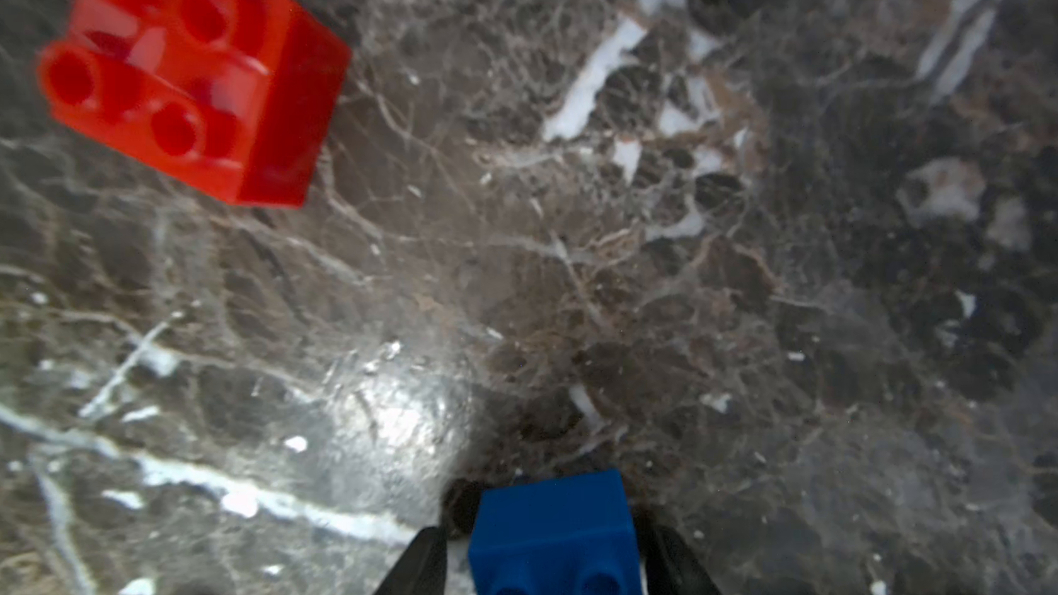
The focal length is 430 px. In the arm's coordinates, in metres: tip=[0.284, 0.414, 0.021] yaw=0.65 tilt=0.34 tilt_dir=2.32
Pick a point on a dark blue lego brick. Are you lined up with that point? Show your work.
Dark blue lego brick: at (554, 568)
Spot straight below the gripper: (544, 544)
Gap right in the image ≈ 0.003 m
Gap up in the image ≈ 0.007 m (as if seen from straight overhead; perspective puts the point's pixel below the landing spot)
Image right, in the arm's axes = (cos(yaw), sin(yaw)) = (cos(0.65), sin(0.65)) = (0.796, 0.605)
Image up, in the arm's axes = (-sin(yaw), cos(yaw)) = (-0.605, 0.796)
Move = gap right * image right + gap up * image up = 0.003 * (0.796, 0.605) + 0.007 * (-0.605, 0.796) = (-0.002, 0.007) m
New position = tip + move = (0.284, 0.414) + (-0.002, 0.007) = (0.282, 0.421) m
Length of the move = sqrt((-0.002)^2 + 0.007^2) = 0.007 m
Lined up (within 0.02 m)? 0.007 < 0.02, so yes
